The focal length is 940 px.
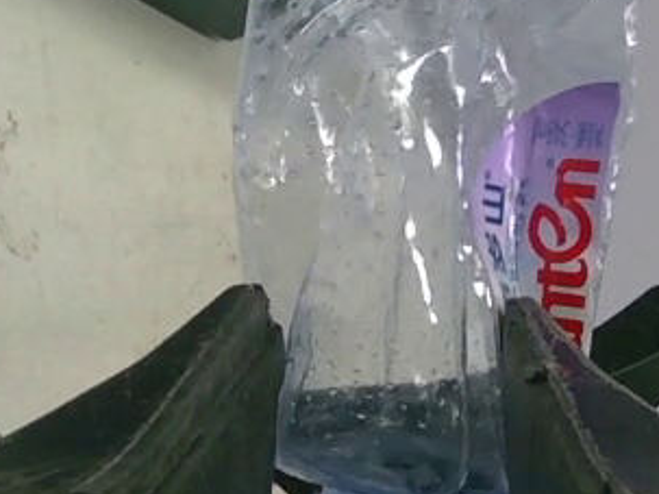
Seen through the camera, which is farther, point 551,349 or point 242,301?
point 242,301

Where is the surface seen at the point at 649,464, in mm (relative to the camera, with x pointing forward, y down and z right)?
(79, 19, 28)

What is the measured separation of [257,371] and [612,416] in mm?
46

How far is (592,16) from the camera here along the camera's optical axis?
0.142 m

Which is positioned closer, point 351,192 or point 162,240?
point 351,192

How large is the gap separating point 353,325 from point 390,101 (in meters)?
0.035

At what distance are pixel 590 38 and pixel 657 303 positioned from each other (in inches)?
4.16

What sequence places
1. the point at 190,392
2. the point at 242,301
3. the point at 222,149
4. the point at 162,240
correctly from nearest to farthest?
1. the point at 190,392
2. the point at 242,301
3. the point at 162,240
4. the point at 222,149

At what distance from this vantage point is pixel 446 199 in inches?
5.68

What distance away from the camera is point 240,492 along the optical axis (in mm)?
111

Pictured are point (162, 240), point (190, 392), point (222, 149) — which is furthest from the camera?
point (222, 149)

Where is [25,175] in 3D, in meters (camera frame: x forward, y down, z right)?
(0.445, -0.033, -0.138)

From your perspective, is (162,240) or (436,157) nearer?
(436,157)

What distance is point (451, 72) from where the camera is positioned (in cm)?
14.1

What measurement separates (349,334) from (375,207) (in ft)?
0.066

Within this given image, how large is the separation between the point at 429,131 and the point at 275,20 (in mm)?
29

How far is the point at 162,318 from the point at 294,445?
1.169ft

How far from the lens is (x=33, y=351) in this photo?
0.420 m

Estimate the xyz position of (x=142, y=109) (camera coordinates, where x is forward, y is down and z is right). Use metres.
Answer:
(0.532, -0.077, -0.103)

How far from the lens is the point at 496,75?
142 mm

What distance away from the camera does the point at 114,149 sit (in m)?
0.501

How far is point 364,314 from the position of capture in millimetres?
148

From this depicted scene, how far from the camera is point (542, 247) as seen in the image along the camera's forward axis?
148 mm
